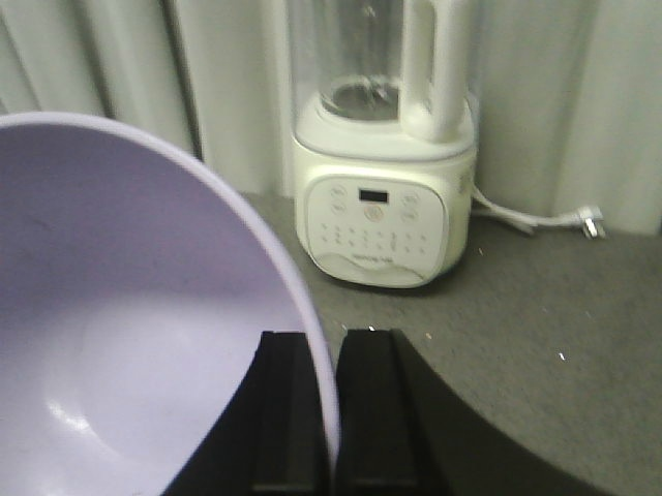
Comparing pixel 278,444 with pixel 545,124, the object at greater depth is pixel 545,124.
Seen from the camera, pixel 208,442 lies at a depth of 7.6 cm.
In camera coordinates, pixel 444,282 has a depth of 59.7 cm.
